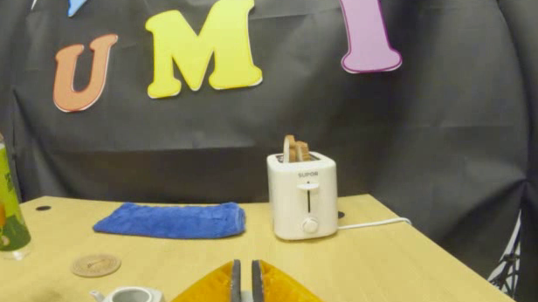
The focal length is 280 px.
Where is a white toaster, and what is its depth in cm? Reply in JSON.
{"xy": [300, 180], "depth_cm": 49.3}
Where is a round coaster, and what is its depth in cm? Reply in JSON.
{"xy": [94, 265], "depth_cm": 38.3}
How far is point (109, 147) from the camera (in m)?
0.835
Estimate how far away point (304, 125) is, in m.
0.718
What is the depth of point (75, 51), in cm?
88.2
